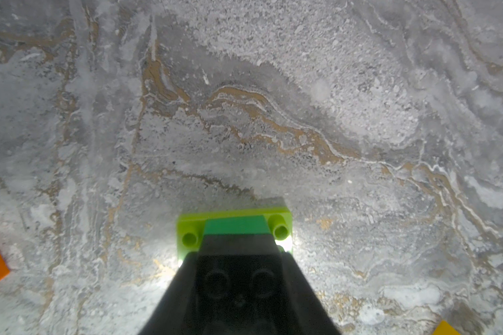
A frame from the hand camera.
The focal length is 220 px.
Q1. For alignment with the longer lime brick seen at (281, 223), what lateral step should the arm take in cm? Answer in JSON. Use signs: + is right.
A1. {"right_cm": 2.1}

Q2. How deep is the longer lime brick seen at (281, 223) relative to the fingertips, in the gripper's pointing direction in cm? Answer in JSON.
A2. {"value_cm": 2.3}

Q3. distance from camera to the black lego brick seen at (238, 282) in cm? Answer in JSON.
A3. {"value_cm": 8.1}

